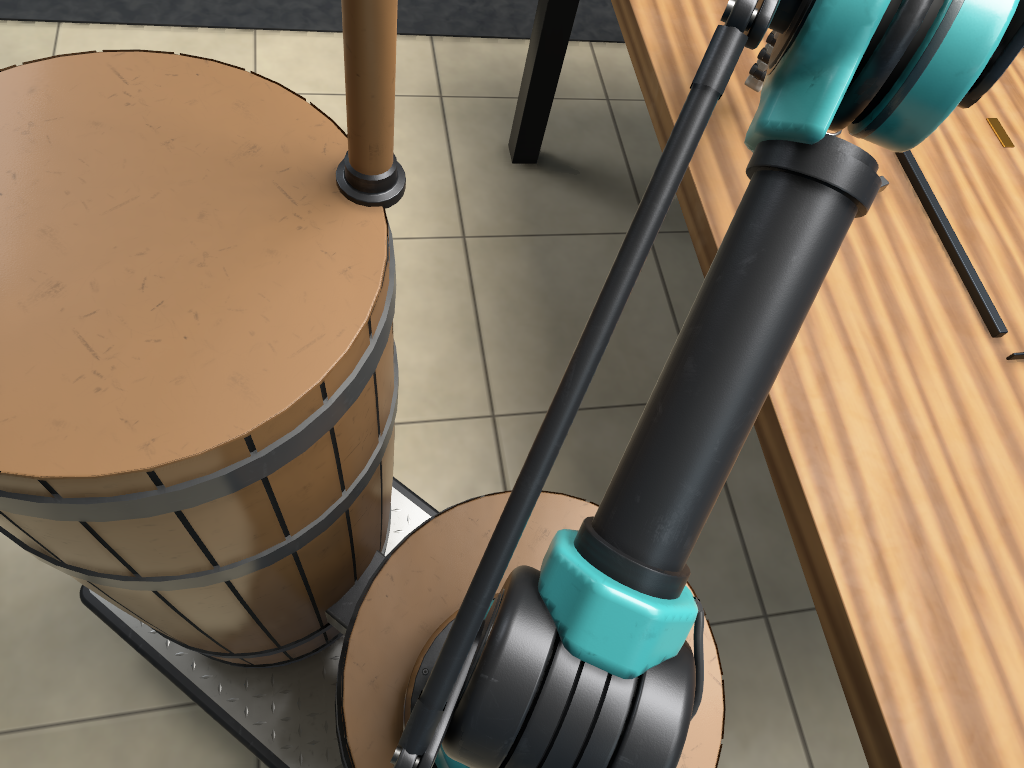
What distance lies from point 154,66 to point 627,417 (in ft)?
4.157

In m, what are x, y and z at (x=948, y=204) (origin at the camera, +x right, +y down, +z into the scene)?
(0.604, -0.248, 1.001)

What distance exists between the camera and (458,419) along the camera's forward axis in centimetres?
158.8

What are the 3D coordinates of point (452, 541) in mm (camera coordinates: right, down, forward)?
(-58, 155, 711)

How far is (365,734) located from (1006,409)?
79.0 cm

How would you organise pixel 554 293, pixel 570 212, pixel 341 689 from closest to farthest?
pixel 341 689, pixel 554 293, pixel 570 212

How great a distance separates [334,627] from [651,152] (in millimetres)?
1588

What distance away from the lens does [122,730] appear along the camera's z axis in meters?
1.220

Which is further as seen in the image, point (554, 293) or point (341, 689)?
point (554, 293)

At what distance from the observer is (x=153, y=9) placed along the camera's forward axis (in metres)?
2.006

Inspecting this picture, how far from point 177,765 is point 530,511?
1.144m

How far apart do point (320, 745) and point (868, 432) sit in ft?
2.991

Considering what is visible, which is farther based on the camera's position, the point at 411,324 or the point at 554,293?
the point at 554,293

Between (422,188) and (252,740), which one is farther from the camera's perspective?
(422,188)

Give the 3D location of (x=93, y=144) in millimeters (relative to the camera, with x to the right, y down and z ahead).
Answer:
(-300, -171, 518)

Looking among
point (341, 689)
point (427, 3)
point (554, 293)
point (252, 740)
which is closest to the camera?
point (341, 689)

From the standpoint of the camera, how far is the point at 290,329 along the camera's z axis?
0.474m

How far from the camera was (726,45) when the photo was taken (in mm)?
357

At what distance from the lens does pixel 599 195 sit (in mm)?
1968

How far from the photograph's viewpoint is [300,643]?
982 mm

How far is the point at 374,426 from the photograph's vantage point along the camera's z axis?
61.9cm

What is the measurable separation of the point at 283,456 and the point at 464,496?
1.046m

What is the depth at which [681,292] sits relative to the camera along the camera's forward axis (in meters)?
1.857
